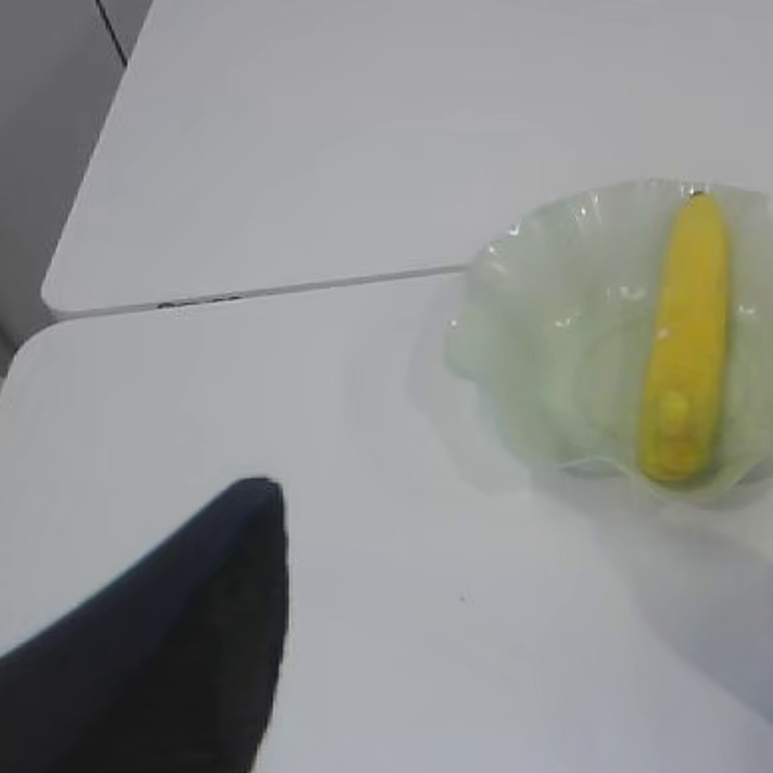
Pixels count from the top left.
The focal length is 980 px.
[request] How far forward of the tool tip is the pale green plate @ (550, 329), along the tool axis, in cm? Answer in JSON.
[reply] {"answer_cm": 40.4}
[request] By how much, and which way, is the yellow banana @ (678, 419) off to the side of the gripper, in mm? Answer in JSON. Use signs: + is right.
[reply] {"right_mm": 59}
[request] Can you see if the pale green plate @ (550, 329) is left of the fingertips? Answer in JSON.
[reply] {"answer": false}
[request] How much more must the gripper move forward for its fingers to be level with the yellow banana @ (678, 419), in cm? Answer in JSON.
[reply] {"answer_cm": 25.7}
